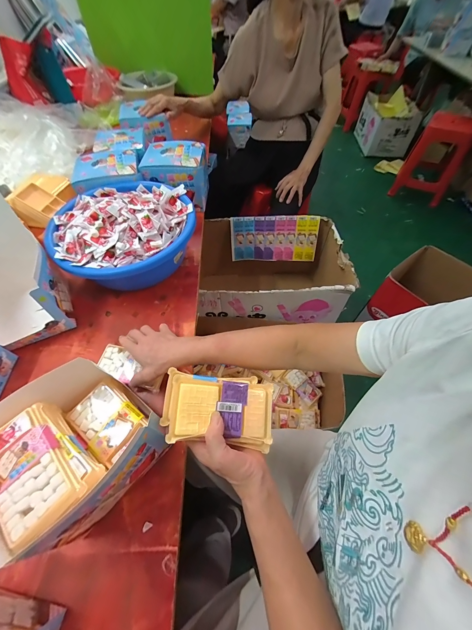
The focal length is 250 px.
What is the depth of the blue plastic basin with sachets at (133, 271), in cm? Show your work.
Endpoints: (44, 232), (194, 231)
Actual size ≈ 36.0 cm
Apparent size = sqrt((194 - 44)^2 + (232 - 231)^2) = 150 px
Depth = focal length * actual size / apparent size = 250 * 36.0 / 150 = 60.0 cm
